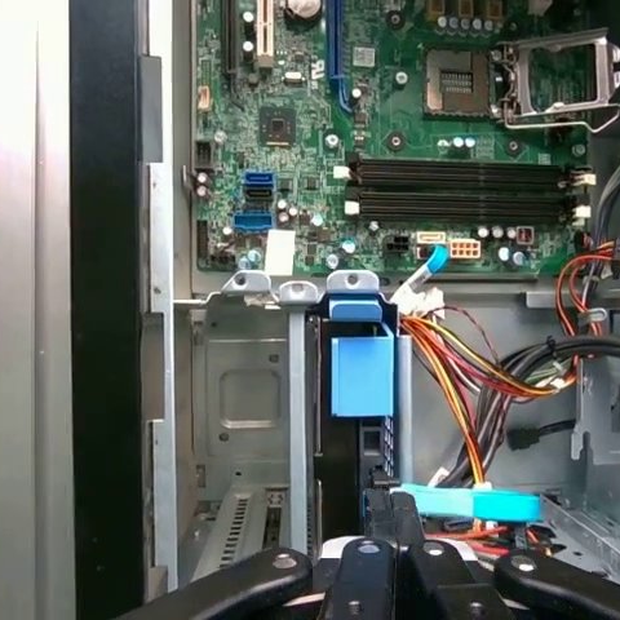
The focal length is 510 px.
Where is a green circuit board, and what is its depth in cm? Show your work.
Location: (278, 119)
Endpoints: (196, 138), (587, 138)
Size in pixels = 587 − 196 = 391 px
Physical size ≈ 24.0 cm
Depth = focal length × physical size ÷ size in pixels = 510 × 24.0 ÷ 391 = 31.3 cm
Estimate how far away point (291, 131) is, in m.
0.302
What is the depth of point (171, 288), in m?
0.152
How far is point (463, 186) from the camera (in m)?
0.309
